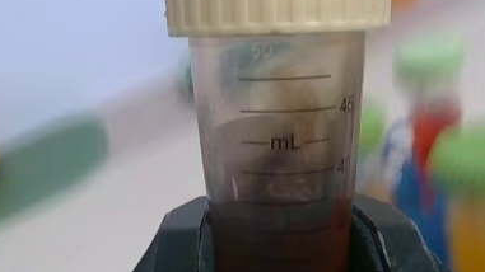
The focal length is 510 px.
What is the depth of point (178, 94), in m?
0.625
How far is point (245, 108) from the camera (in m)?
0.074
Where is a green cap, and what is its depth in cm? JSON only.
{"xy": [479, 160], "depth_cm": 16.8}
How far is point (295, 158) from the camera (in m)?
0.074
